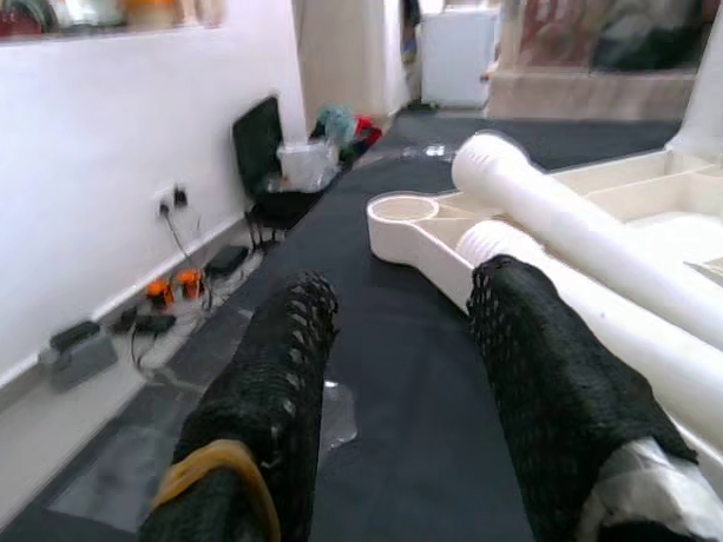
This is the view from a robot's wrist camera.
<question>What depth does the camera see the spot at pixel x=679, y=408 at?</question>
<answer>Looks like 19.5 cm.</answer>
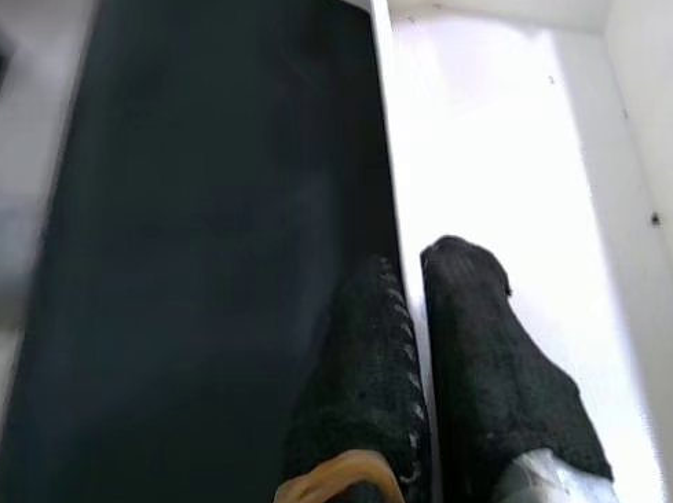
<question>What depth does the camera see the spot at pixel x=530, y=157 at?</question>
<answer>Looks like 17.4 cm.</answer>
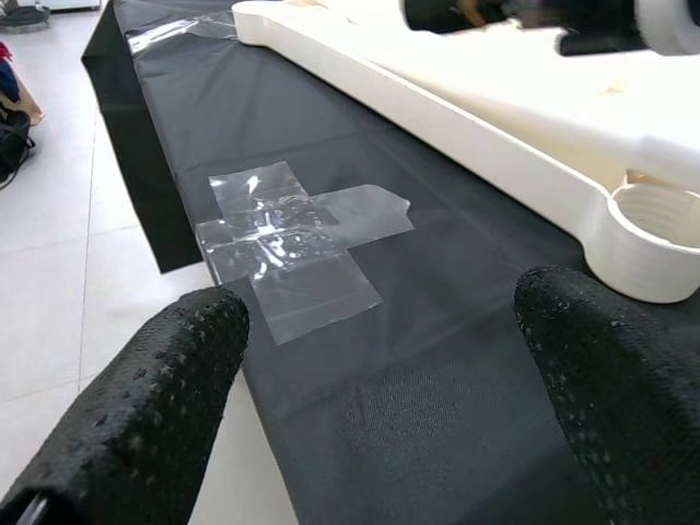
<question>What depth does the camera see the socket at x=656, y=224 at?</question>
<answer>Looks like 22.1 cm.</answer>
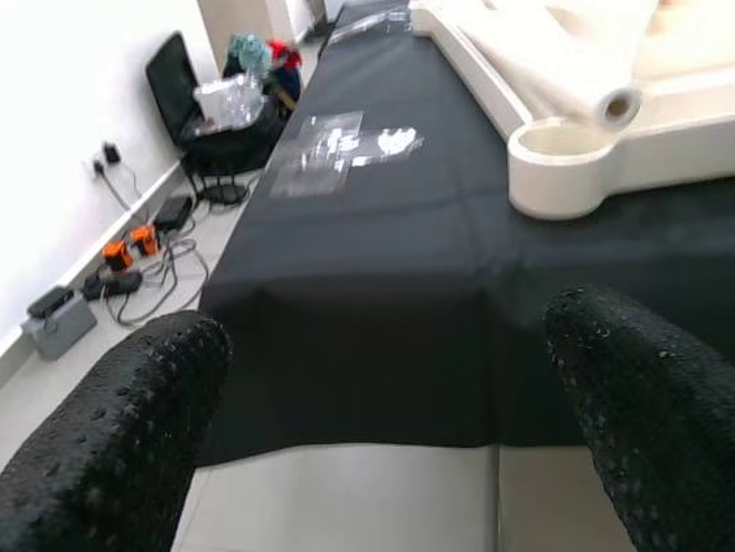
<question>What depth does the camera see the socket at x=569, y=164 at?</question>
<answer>Looks like 26.0 cm.</answer>
